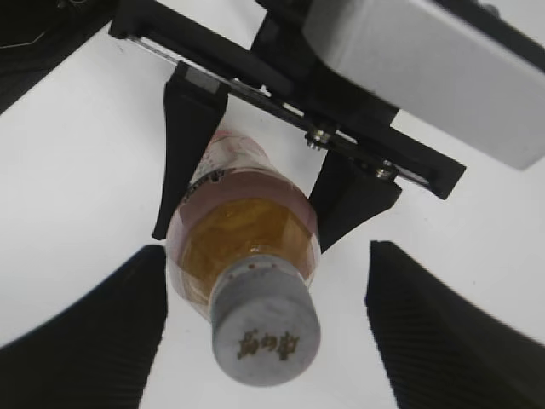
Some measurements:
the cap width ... 1 in
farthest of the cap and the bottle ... the bottle
